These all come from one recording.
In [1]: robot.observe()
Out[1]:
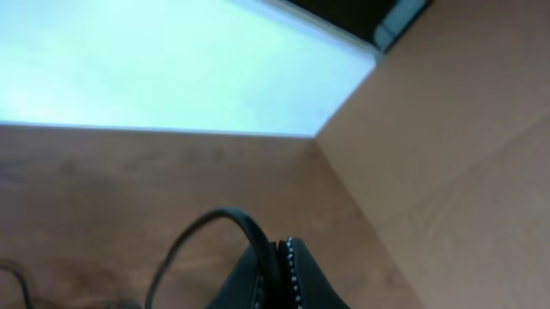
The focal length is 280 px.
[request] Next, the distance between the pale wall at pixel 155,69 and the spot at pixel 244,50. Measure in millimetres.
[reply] Approximately 193 mm.
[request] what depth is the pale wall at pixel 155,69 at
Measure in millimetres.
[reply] Approximately 547 mm.
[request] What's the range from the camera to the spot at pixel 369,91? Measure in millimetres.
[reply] Approximately 922 mm.
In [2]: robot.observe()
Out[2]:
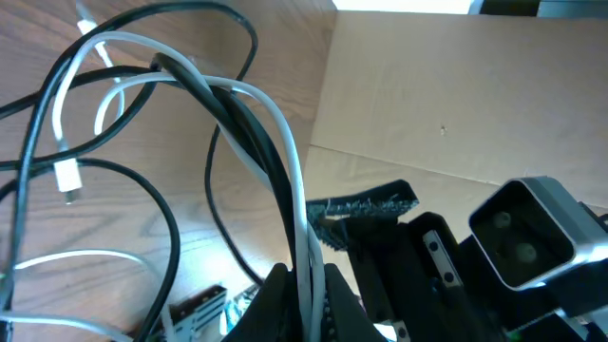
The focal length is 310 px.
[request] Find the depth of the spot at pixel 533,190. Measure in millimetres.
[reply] Approximately 137 mm.
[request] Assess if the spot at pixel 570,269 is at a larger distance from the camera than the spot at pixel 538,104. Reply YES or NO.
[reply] NO.
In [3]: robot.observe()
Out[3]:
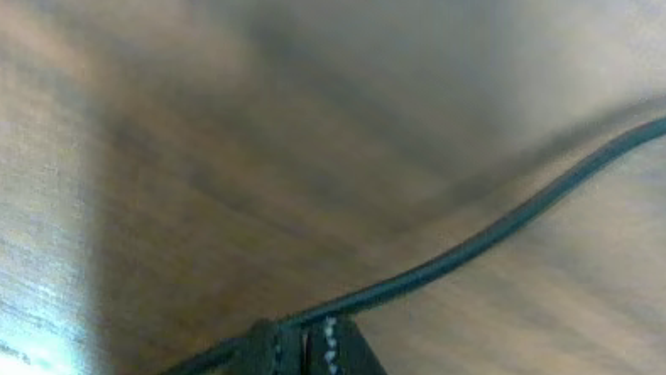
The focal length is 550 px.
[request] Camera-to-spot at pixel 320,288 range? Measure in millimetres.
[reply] Approximately 136 mm.
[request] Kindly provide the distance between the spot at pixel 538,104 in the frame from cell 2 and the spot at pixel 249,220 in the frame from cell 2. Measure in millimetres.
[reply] Approximately 740 mm.
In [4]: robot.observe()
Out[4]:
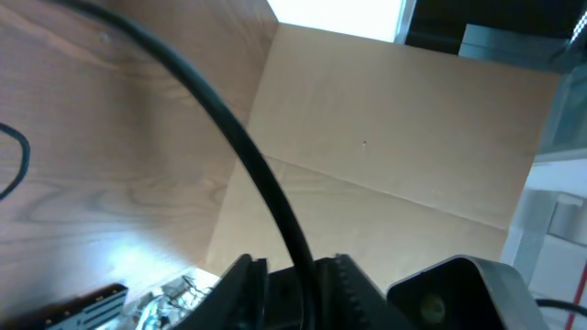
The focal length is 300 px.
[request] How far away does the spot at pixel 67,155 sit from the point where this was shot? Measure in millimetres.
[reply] Approximately 411 mm.
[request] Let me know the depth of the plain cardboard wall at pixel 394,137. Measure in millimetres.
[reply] Approximately 813 mm.
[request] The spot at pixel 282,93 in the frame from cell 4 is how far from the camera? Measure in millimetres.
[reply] Approximately 898 mm.
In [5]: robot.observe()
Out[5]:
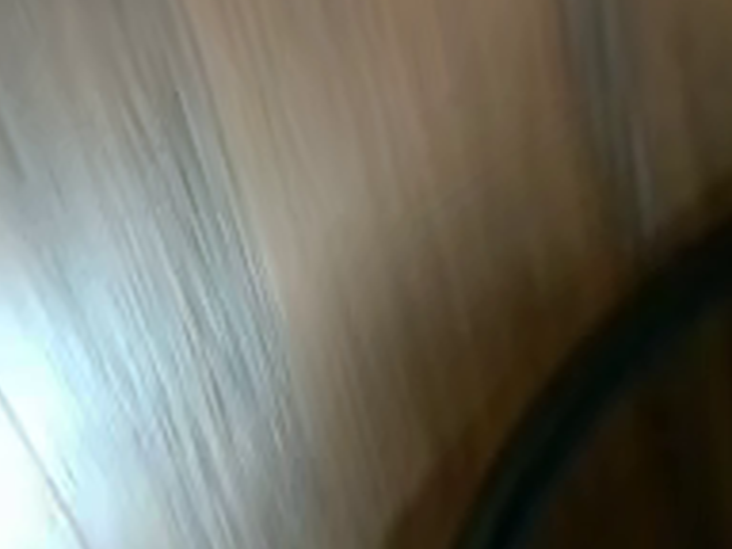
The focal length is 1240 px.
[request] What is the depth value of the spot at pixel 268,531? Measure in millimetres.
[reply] Approximately 102 mm.
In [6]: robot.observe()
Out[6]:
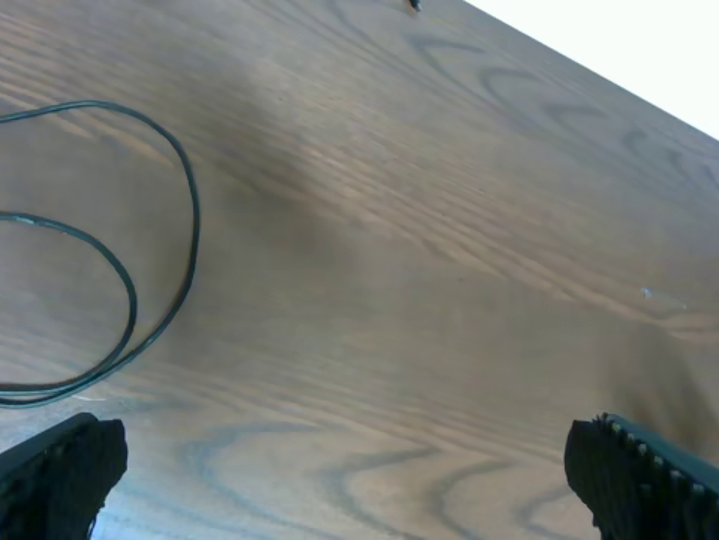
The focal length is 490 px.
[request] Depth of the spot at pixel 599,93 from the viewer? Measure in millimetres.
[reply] Approximately 669 mm.
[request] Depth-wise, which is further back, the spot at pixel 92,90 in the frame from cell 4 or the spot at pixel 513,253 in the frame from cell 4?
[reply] The spot at pixel 513,253 in the frame from cell 4.
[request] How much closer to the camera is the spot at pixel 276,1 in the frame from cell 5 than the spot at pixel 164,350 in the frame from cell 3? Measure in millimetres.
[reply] 31 mm.
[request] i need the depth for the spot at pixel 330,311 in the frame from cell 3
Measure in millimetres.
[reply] Approximately 137 mm.
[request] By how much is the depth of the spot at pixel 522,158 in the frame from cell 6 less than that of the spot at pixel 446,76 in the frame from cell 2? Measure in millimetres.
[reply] 232 mm.
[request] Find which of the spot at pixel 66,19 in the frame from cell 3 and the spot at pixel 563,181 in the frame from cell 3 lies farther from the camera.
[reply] The spot at pixel 563,181 in the frame from cell 3.
